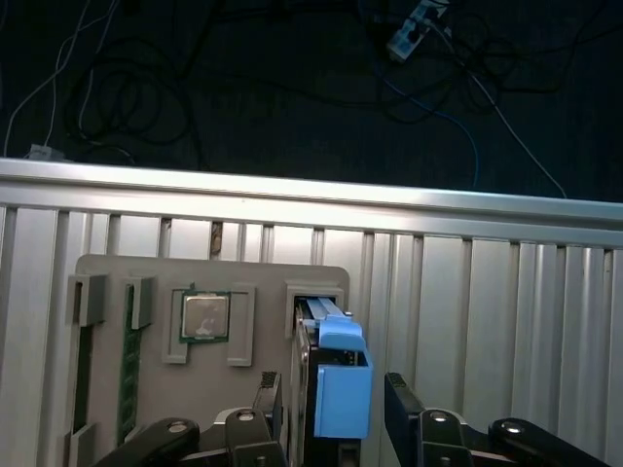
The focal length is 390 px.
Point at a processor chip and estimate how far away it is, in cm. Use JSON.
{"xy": [204, 310], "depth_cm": 28.1}
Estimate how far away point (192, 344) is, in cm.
28.8
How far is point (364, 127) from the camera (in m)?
1.160
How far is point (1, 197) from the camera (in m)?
0.295
